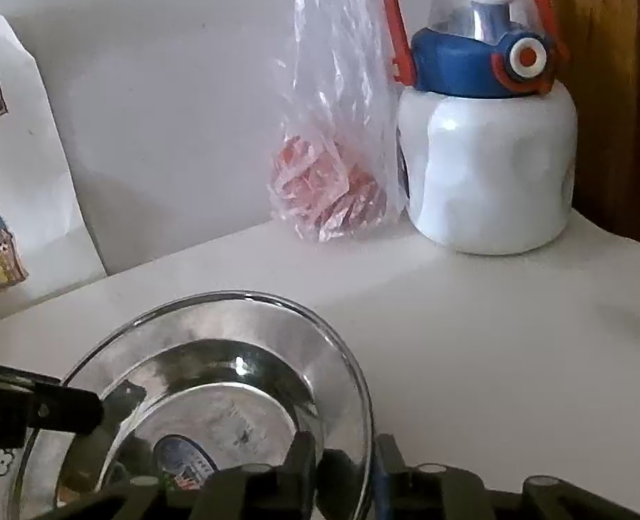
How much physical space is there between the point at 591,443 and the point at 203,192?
11.87 inches

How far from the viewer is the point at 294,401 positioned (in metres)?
0.177

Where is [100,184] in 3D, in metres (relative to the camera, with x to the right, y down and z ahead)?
(-0.157, -0.057, 0.343)

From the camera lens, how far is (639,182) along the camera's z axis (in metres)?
0.309

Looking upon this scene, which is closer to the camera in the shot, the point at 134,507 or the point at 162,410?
the point at 134,507

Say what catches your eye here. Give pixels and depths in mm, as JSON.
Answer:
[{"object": "blue lid", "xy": [456, 64], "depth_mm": 252}]

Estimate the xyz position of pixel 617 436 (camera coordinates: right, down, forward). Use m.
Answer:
(0.128, 0.073, 0.185)

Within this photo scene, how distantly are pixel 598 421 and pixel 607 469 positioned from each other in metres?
0.025

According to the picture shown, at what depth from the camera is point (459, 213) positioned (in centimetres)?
29.5

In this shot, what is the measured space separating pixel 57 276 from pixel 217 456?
0.249m

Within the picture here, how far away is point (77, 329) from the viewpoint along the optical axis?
1.054ft

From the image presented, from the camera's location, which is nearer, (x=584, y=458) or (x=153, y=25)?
(x=584, y=458)

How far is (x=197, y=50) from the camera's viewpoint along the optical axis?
32.1 centimetres

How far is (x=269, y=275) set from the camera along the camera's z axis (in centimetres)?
33.1

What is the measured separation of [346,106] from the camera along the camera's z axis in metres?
0.271

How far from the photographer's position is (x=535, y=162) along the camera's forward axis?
0.264m

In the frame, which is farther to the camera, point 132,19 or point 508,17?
point 132,19

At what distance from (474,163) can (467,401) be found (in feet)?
0.423
